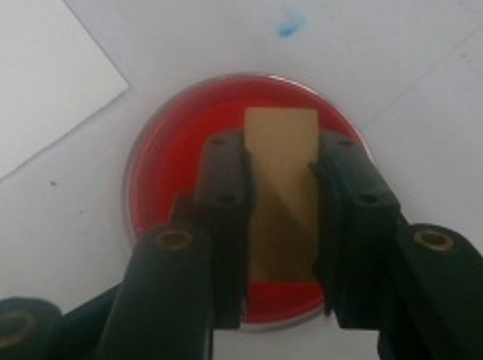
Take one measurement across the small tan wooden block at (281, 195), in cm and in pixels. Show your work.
Physical size ≈ 3.5 cm
Endpoints: (281, 110), (281, 281)
Size in the image = 281 - 110 = 171 px
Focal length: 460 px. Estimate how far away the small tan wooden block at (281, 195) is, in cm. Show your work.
Distance = focal length · physical size / size in the image = 460 · 3.5 / 171 = 9.4 cm
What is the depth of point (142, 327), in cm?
5.6
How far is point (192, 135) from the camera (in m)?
0.14
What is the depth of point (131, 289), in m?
0.06
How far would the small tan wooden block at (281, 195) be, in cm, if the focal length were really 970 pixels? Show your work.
Distance = focal length · physical size / size in the image = 970 · 3.5 / 171 = 19.9 cm
